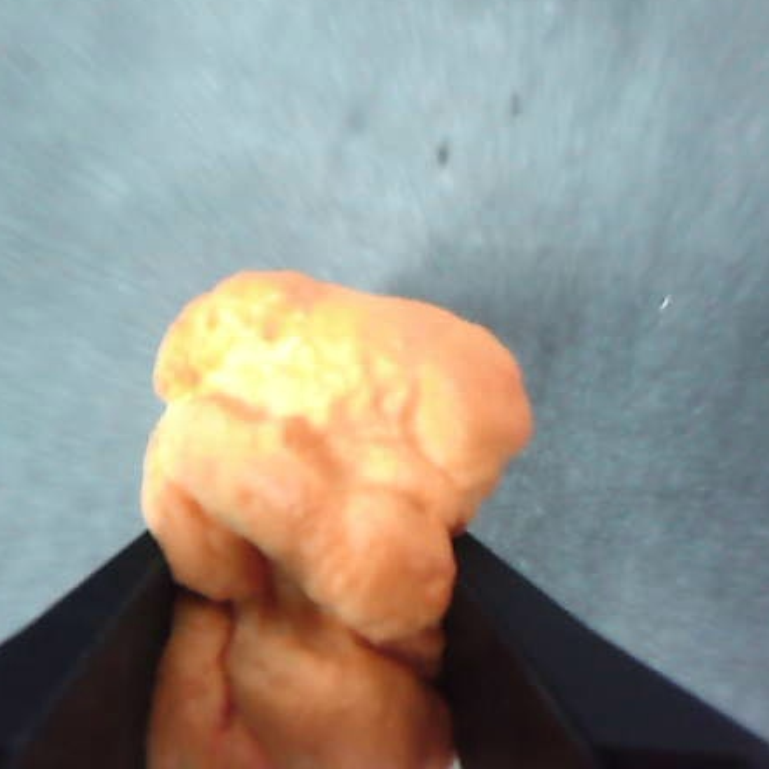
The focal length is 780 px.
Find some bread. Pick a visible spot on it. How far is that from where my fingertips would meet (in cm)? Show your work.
Where the fingertips would meet: pixel (305, 536), depth ≈ 12.3 cm
Bread: pixel (323, 440), depth ≈ 9.2 cm
Forward = object depth - fingertip depth = 9.2 - 12.3 = -3.1 cm
Right of the fingertips ≈ 0.2 cm
Down from the fingertips ≈ -1.9 cm
Total distance = sqrt(forward^2 + right^2 + down^2) = sqrt((-3.1)^2 + 0.2^2 + (-1.9)^2) = 3.6 cm
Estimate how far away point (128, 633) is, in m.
0.09
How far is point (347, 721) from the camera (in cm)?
8.7
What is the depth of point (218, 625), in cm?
9.6
